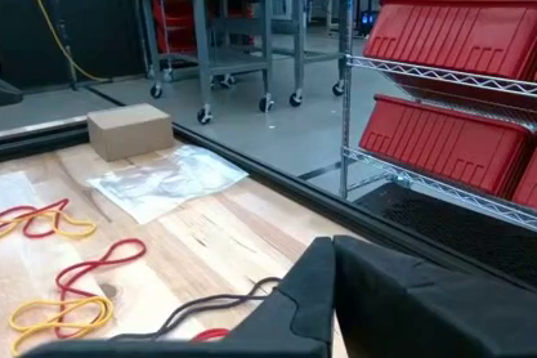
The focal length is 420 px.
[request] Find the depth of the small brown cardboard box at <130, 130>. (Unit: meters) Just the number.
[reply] 0.628
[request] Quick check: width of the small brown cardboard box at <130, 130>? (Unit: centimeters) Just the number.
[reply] 12.2
